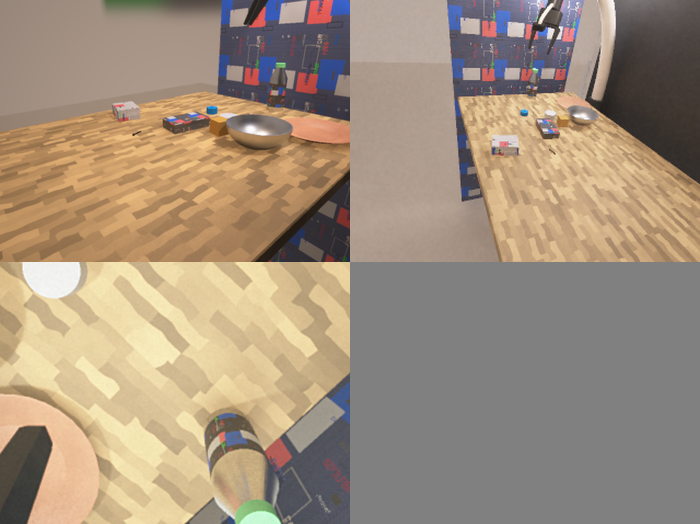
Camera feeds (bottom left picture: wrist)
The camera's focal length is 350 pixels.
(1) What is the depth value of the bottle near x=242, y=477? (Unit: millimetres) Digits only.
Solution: 274
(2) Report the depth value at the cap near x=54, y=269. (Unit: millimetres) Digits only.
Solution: 315
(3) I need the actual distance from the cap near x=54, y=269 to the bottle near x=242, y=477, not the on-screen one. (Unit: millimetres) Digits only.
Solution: 244
